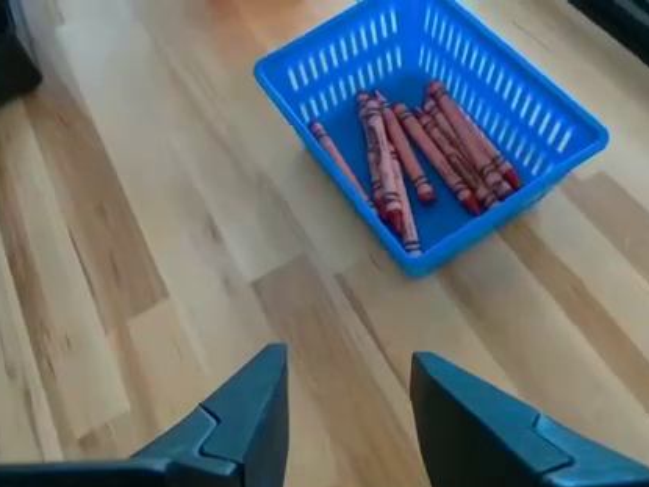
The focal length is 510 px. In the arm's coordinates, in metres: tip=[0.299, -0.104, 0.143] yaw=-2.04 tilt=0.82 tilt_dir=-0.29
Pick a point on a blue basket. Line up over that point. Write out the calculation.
Blue basket: at (396, 44)
Where the gripper would land: (398, 456)
Offset right in the image ≈ 0.017 m
Offset up in the image ≈ 0.237 m
Image right, in the arm's axes = (cos(yaw), sin(yaw)) = (cos(-2.04), sin(-2.04)) = (-0.452, -0.892)
Image up, in the arm's axes = (-sin(yaw), cos(yaw)) = (0.892, -0.452)
Move = offset right × image right + offset up × image up = 0.017 × (-0.452, -0.892) + 0.237 × (0.892, -0.452) = (0.204, -0.122) m
Goal = tip + move = (0.299, -0.104) + (0.204, -0.122) = (0.503, -0.226) m
Distance to move = √(0.204² + (-0.122)²) = 0.238 m
Already lined up (within 0.02 m)? 0.238 ≥ 0.02, so no
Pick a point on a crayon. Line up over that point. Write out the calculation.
Crayon: at (396, 135)
Where the gripper would land: (398, 456)
Offset right in the image ≈ 0.012 m
Offset up in the image ≈ 0.180 m
Image right, in the arm's axes = (cos(yaw), sin(yaw)) = (cos(-2.04), sin(-2.04)) = (-0.452, -0.892)
Image up, in the arm's axes = (-sin(yaw), cos(yaw)) = (0.892, -0.452)
Move = offset right × image right + offset up × image up = 0.012 × (-0.452, -0.892) + 0.180 × (0.892, -0.452) = (0.155, -0.092) m
Goal = tip + move = (0.299, -0.104) + (0.155, -0.092) = (0.454, -0.196) m
Distance to move = √(0.155² + (-0.092)²) = 0.180 m
Already lined up (within 0.02 m)? 0.180 ≥ 0.02, so no
